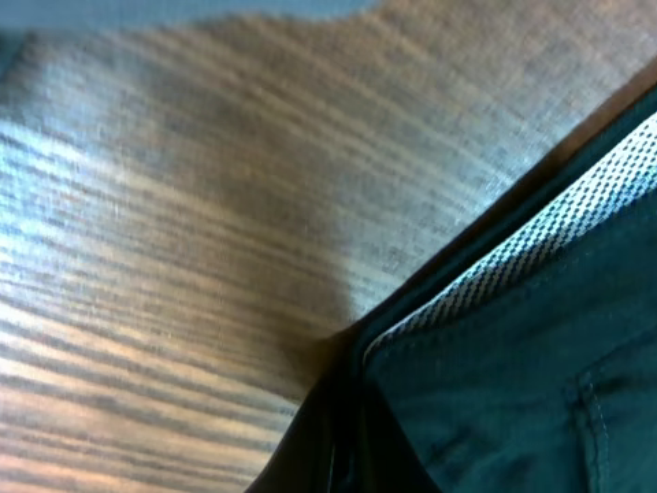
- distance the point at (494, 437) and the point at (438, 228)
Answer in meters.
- Straight line: 0.065 meters.
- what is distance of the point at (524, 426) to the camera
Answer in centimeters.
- The camera is 11.3 centimeters from the point at (524, 426).
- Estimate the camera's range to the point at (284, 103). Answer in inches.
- Depth: 2.6 inches.
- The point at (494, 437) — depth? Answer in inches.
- Close to 4.4 inches.
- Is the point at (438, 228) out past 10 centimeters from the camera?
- no
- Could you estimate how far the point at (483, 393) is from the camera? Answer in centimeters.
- 10.4 centimeters, roughly.
